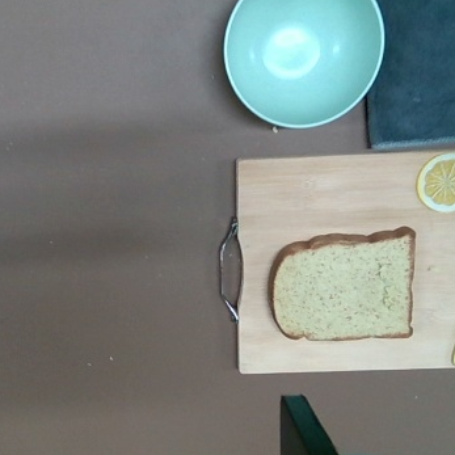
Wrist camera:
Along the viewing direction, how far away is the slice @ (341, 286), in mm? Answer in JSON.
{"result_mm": 510}
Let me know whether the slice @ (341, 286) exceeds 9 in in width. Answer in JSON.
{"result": false}
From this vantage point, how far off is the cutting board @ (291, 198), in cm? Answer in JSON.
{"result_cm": 50}
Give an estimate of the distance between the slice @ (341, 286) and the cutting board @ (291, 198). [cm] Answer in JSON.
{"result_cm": 10}
